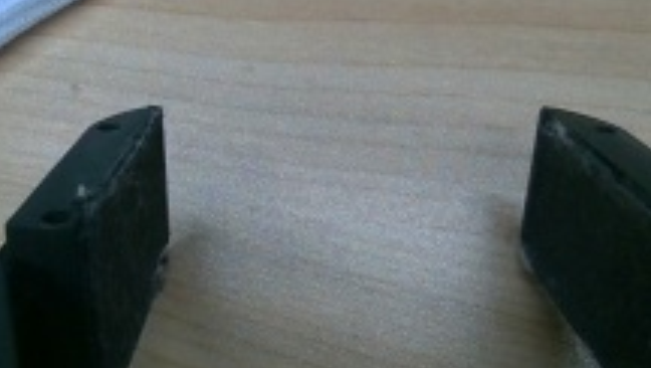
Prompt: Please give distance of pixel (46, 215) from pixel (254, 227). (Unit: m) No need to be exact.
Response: 0.05

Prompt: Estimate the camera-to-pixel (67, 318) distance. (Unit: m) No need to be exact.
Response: 0.07

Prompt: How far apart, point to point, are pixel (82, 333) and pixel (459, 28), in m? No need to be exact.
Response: 0.09

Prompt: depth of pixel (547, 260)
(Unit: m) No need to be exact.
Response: 0.09

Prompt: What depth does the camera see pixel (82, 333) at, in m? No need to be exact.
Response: 0.07

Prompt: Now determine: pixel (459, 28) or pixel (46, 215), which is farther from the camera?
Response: pixel (459, 28)

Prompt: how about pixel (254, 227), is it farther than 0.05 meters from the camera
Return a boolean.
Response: True

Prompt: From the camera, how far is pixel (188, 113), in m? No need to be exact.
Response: 0.12

